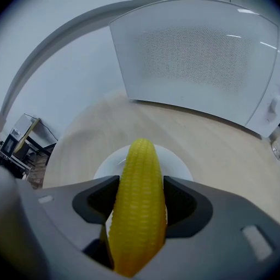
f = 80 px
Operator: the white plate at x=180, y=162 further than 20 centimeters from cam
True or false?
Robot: false
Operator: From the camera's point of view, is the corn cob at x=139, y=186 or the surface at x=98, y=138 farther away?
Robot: the surface at x=98, y=138
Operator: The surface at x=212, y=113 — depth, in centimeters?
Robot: 15.7 centimeters
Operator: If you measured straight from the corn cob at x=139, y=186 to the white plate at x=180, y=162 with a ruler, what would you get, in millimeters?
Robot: 79 millimeters
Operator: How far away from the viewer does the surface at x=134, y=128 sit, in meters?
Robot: 0.201 meters
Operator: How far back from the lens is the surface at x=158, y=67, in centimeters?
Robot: 14.8 centimeters
